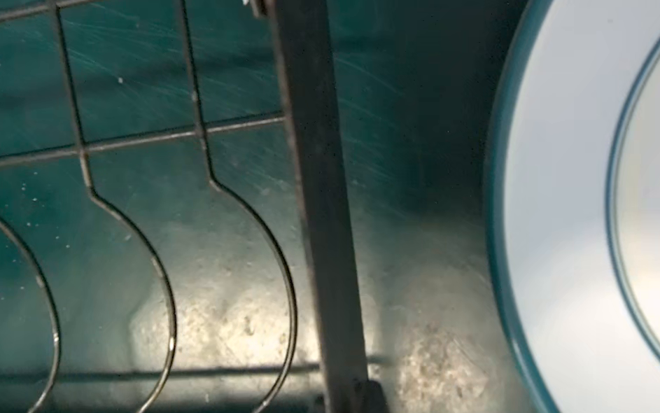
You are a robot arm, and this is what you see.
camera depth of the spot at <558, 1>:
9.9 centimetres
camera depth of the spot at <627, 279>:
12.2 centimetres
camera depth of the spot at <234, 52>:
13.5 centimetres
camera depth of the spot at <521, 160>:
10.9 centimetres
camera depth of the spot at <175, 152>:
14.5 centimetres
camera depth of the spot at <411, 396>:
15.5 centimetres
